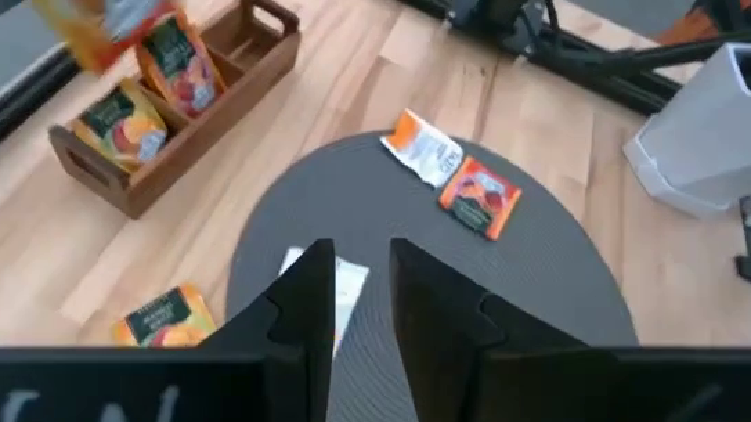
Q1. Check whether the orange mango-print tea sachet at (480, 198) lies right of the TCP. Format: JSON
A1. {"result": true}

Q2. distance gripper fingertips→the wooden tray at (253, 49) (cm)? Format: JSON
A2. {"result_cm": 42.3}

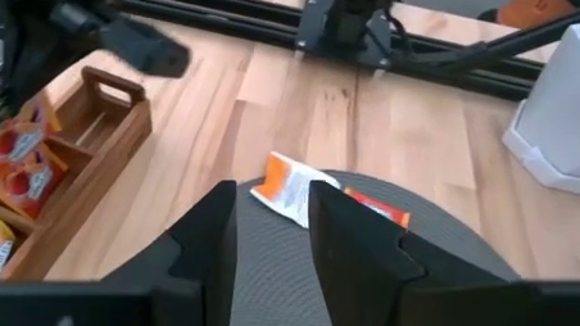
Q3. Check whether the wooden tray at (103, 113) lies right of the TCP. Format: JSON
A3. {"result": false}

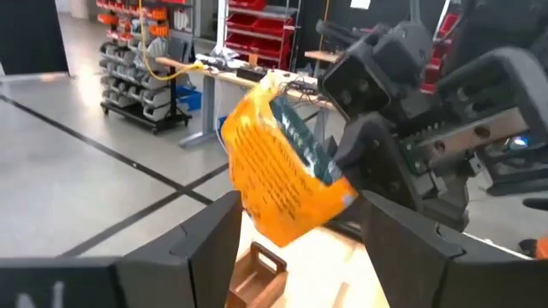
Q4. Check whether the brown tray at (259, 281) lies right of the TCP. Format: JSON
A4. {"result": false}

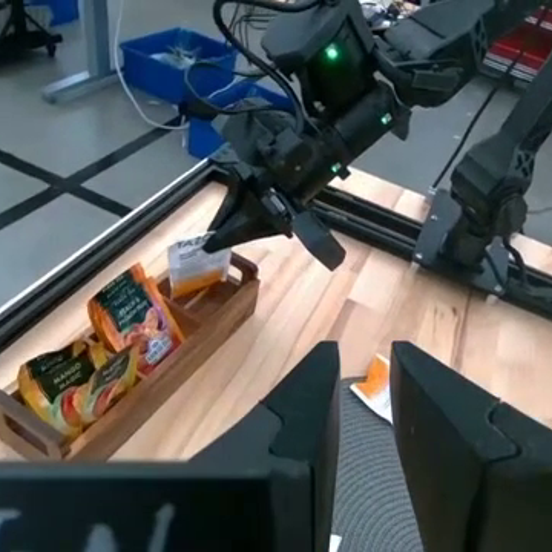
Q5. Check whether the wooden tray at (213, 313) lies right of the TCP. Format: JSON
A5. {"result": false}

